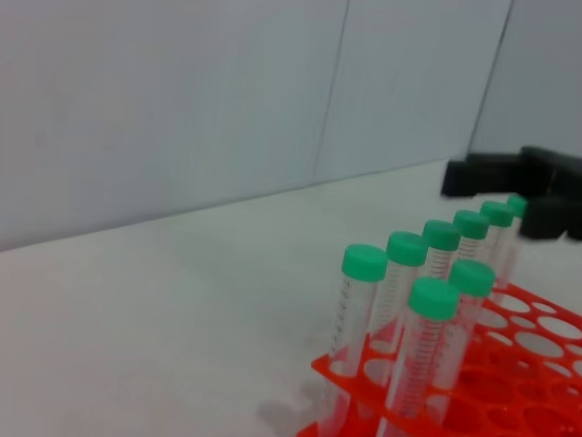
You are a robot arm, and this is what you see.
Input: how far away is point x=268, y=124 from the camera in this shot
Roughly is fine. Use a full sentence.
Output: From the lens, point x=268, y=124 is about 64 cm away.
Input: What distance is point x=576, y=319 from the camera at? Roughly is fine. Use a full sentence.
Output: The distance from the camera to point x=576, y=319 is 42 cm.
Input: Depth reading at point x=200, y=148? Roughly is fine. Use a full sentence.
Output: The distance between the lens and point x=200, y=148 is 59 cm.
